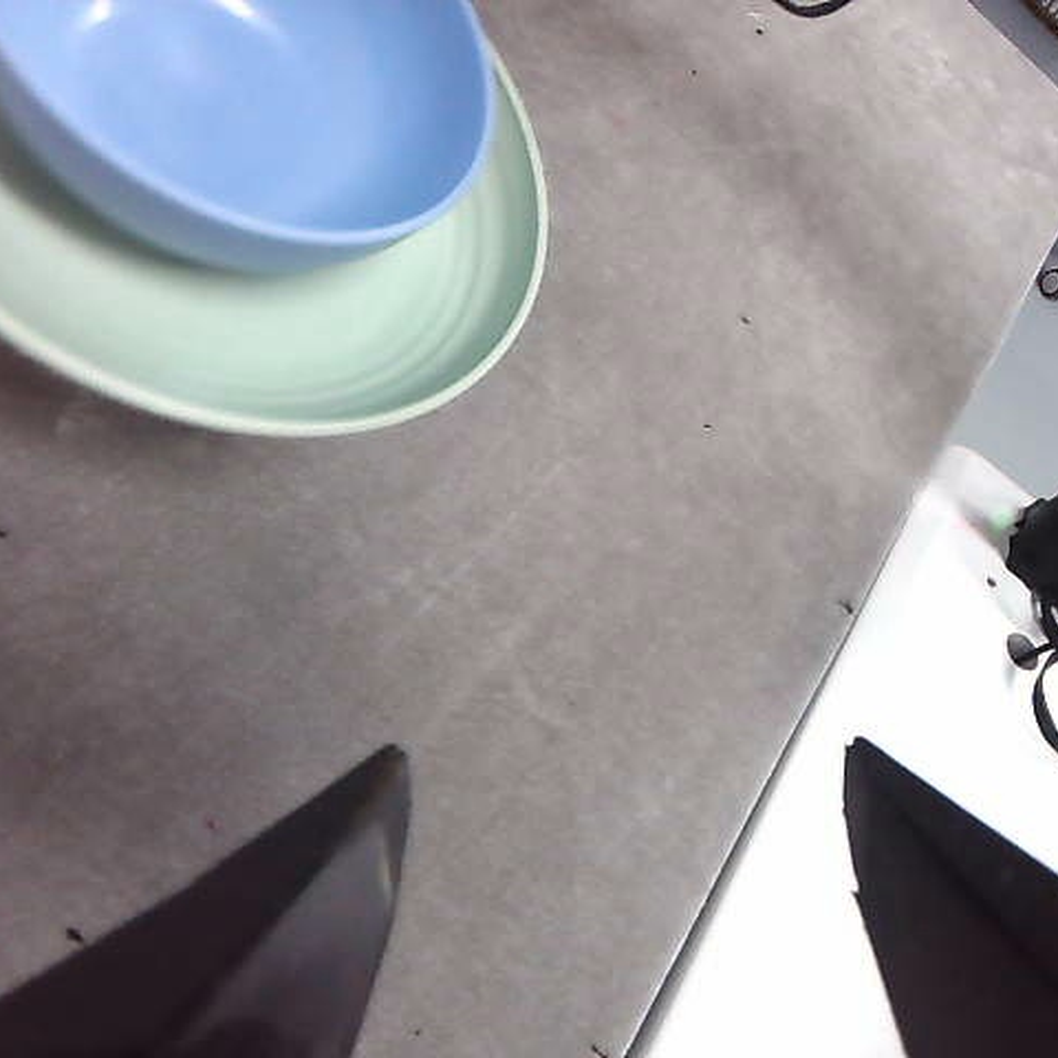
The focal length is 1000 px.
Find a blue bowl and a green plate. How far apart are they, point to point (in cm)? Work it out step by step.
Blue bowl: at (252, 133), depth ≈ 34.8 cm
Green plate: at (364, 342), depth ≈ 36.5 cm
Difference across the image ≈ 7.7 cm
Depth difference = 36.5 − 34.8 = 1.7 cm
Straight-line distance = √(difference across the image² + depth difference²) = √(7.7² + 1.7²) = 7.9 cm
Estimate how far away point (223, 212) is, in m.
0.284
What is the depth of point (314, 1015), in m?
0.094
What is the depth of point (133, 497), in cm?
32.7
